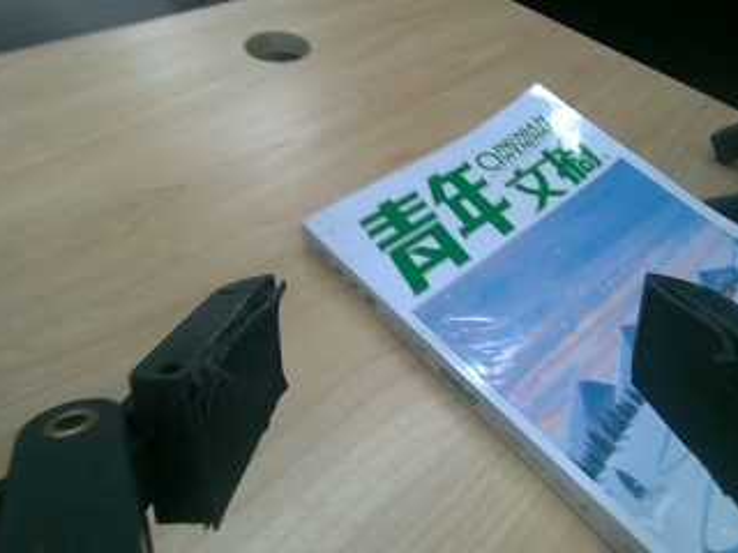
**Question:** How far is the point at [326, 319] from me, looking through this camera, in inches? Just the number.
**Answer:** 9.1

**Question:** does the camera sit more than 10 inches from the point at [614, 374]
Return a boolean.
**Answer:** false

**Question:** What's the z-distance of the point at [457, 185] from the camera, in inches? Just the number.
**Answer:** 10.6

**Question:** does the point at [443, 323] exceed 20 inches in distance from the camera
Return a boolean.
**Answer:** false

